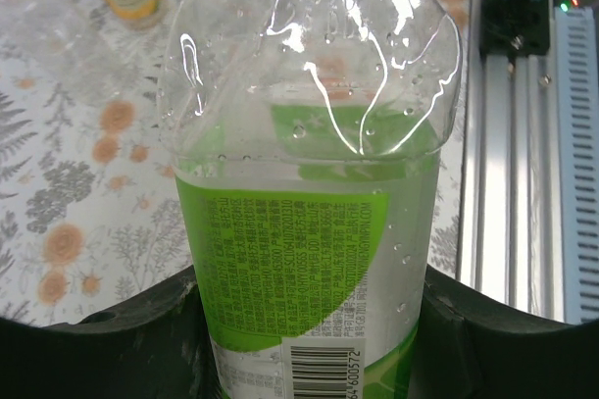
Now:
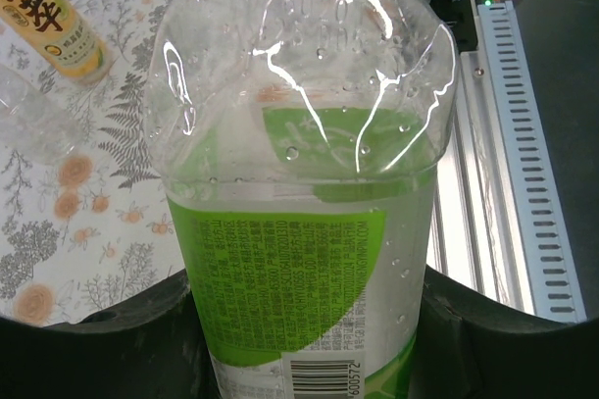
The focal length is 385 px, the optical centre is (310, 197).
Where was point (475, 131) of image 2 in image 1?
[532, 141]
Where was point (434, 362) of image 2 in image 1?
on the gripper
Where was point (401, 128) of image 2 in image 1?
moved
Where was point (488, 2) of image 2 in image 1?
[564, 6]
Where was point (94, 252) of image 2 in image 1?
[128, 201]
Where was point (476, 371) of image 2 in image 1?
on the gripper
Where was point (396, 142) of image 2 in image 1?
moved
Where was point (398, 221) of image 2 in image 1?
moved
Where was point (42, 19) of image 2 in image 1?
out of view
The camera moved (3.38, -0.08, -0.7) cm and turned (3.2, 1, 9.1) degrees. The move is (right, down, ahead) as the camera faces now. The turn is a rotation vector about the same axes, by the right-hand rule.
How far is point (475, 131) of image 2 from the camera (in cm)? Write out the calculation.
Same point in image 1: (532, 141)
Lens distortion: small
With the camera's turn undone = (532, 141) rotated by (-3.2, -1, -9.1) degrees = (512, 130)
Parallax in x = 512 - 475 = 37 px
Pixels from centre = 512 - 310 = 202 px
Depth = (focal length * move right - pixels from centre * move ahead) / parallax = (385 * 3.38 - 202 * (-0.7)) / 37 = (1301.3 - (-141.4)) / 37 = 1442.7 / 37 = 39.0 cm
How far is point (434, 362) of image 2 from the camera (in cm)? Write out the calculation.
Same point in image 1: it moves with the camera, so can't triangulate
Depth: about 8.1 cm
